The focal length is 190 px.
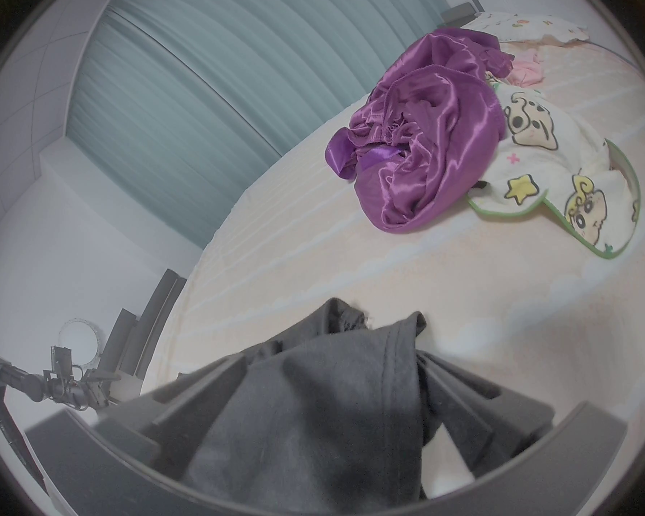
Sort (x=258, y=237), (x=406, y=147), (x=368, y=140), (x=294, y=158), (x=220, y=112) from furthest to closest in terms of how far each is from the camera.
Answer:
(x=220, y=112) → (x=294, y=158) → (x=258, y=237) → (x=368, y=140) → (x=406, y=147)

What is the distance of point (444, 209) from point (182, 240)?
8.638 ft

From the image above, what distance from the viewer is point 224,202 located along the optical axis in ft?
5.58

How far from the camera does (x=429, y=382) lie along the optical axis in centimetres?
6.7

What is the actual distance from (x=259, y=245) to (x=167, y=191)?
205.2 cm

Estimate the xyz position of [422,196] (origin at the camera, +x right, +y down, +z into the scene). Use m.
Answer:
(0.074, -0.045, 0.125)

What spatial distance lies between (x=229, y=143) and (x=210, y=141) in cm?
18.2

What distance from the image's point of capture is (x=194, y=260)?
6.761ft

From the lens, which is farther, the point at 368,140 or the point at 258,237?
the point at 258,237

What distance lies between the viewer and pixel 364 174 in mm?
191

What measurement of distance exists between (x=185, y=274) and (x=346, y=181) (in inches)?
93.12

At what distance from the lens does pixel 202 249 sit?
2.16 m

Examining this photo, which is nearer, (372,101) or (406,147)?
(406,147)

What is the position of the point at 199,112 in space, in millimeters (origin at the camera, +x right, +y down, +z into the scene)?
(-951, -1135, 1065)

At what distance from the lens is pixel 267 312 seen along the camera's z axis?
21.1cm

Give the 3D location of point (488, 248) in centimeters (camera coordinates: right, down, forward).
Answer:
(10.8, -0.7, 9.7)

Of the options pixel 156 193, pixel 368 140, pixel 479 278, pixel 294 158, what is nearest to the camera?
pixel 479 278

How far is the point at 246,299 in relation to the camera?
0.26 meters

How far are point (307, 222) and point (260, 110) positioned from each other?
4.504 ft

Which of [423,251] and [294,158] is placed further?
[294,158]

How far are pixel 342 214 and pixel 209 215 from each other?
2.04 meters

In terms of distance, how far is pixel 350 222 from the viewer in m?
0.21

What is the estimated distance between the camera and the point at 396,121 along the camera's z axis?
16.0cm
